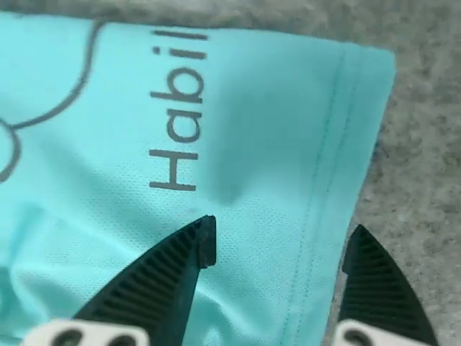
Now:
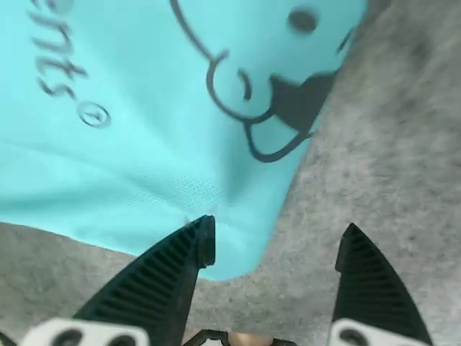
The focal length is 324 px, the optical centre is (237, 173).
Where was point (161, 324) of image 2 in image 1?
on the gripper
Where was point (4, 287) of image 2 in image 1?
out of view
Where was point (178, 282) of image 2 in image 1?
on the gripper
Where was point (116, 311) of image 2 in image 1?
on the gripper
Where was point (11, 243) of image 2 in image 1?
out of view
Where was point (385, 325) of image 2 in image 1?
on the gripper
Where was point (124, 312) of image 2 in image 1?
on the gripper
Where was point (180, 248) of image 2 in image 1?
on the gripper
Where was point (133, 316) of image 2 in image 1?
on the gripper
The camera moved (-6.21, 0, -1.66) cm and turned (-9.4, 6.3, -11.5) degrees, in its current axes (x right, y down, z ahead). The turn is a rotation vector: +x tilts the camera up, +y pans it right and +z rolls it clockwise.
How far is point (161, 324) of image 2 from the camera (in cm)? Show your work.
Match in image 1: it moves with the camera, so can't triangulate
Depth by eye: about 8.2 cm
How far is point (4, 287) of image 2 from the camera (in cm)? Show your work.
Match in image 1: out of view, so can't triangulate
Depth by eye: about 21.2 cm
